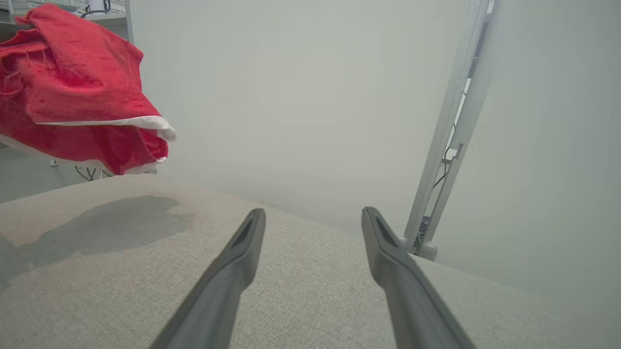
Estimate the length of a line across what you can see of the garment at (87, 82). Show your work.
Real span: about 15.1 cm
Endpoints: (67, 160), (102, 26)
Span in the image = sqrt((102 - 67)^2 + (160 - 26)^2) = 138 px
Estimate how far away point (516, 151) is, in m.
0.483
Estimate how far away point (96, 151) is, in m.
0.264
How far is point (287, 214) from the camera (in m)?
0.437
